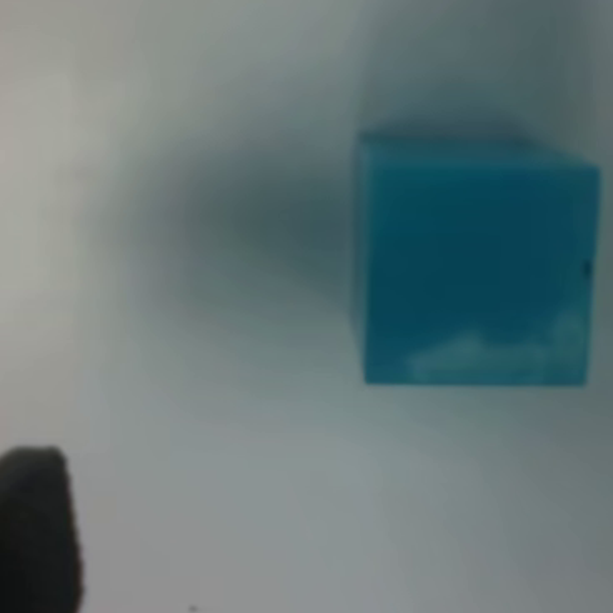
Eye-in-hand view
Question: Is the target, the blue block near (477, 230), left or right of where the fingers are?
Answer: Right

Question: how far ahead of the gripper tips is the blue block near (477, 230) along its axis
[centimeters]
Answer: 5.7 cm

